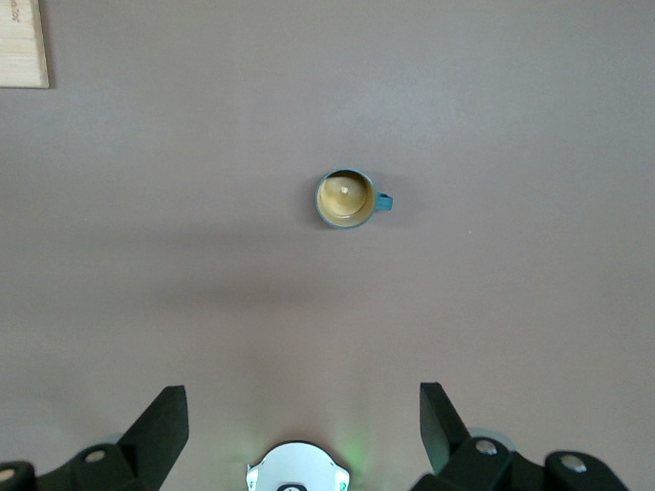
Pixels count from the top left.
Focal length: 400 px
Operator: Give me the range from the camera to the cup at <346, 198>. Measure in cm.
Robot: 61.8
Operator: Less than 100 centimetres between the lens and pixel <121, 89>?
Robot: Yes
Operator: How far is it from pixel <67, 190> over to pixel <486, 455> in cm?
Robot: 71.0
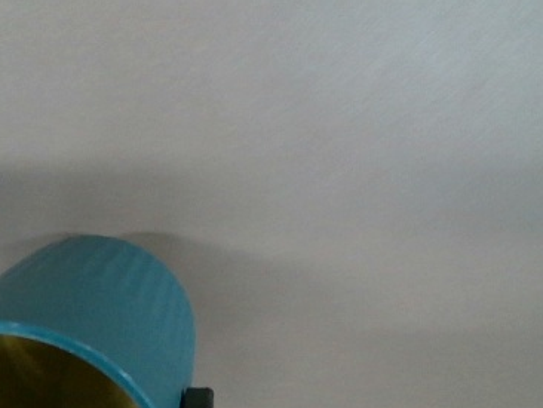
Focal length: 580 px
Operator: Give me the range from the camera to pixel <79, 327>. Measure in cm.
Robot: 12.4
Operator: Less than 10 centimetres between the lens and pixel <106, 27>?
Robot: No
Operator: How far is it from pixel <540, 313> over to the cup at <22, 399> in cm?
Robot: 21.2
